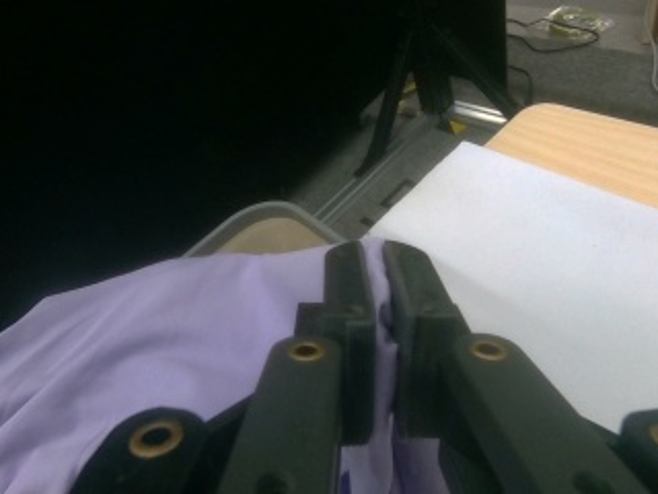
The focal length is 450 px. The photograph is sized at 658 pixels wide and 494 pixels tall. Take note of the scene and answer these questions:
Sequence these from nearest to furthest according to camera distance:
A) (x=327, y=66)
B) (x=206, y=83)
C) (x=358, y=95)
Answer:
1. (x=206, y=83)
2. (x=327, y=66)
3. (x=358, y=95)

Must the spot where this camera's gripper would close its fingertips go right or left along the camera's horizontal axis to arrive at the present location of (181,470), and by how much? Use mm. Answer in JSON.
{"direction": "left", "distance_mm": 26}

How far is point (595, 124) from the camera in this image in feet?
1.255

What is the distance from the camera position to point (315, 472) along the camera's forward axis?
0.047 metres

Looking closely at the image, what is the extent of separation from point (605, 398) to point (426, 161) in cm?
121.0

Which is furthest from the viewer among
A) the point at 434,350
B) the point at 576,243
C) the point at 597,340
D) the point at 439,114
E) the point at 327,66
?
the point at 439,114

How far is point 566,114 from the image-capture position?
403mm

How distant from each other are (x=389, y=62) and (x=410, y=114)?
8.63 inches

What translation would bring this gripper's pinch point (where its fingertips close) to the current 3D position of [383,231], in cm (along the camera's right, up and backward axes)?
(3.4, 1.9, -25.0)

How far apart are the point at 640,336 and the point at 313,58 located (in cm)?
106.3

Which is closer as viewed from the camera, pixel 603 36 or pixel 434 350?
pixel 434 350

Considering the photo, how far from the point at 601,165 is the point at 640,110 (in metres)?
1.111

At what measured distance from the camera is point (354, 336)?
76mm

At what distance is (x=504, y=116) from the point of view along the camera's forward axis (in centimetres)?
133.2

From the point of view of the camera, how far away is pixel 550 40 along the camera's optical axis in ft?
5.034

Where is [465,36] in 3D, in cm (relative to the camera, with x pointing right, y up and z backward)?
(38.0, 58.5, -123.2)

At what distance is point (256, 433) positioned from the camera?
0.051 metres

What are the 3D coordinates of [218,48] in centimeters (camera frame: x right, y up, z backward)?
(-22.4, 40.6, -91.2)

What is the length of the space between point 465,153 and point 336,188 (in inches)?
42.05

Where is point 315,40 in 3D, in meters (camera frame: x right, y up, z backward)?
(-0.033, 0.519, -1.119)

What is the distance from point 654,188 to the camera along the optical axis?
1.060 feet

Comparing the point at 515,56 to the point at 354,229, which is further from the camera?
the point at 515,56

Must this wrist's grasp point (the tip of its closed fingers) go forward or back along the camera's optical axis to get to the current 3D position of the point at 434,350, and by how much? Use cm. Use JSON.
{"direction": "back", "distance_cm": 3.6}

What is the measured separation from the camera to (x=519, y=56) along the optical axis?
154.1 cm

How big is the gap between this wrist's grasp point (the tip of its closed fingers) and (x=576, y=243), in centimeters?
24.0

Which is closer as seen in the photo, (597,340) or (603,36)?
(597,340)

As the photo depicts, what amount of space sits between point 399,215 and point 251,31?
0.772 meters
